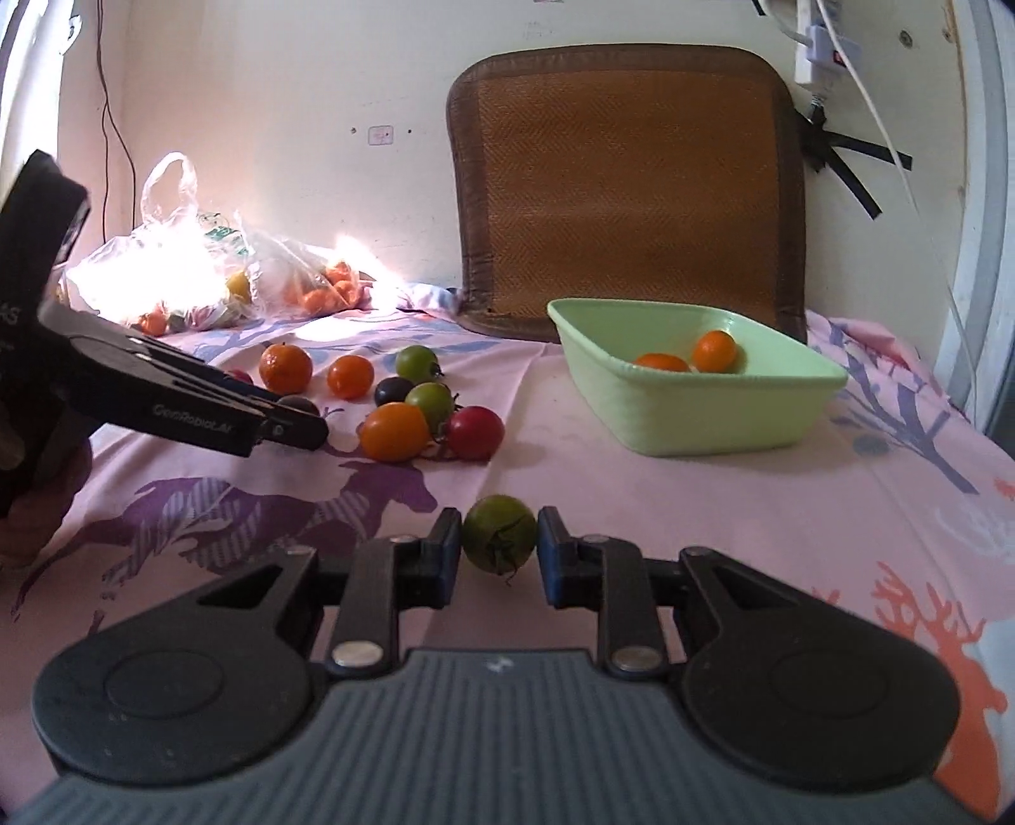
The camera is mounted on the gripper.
To put the red tomato at pixel (474, 433) where the pale green plastic basket at pixel (766, 405) is, should it go right or left in the photo?
right

The brown woven cushion at pixel (646, 173) is the target. Which way does the red tomato at pixel (474, 433) have to move in the image to reach it, right or left?
right

Is the red tomato at pixel (474, 433) narrow enough to fit in the gripper, which opens to 7 centimeters? True or false?
True.

Relative to where the red tomato at pixel (474, 433) is, is the brown woven cushion at pixel (646, 173) farther from the lens or closer to it?
farther

The pale green plastic basket at pixel (766, 405) is fixed. To meet it, should the brown woven cushion at pixel (646, 173) go farther from the camera or closer to the camera? Reply with one of those two words.
closer

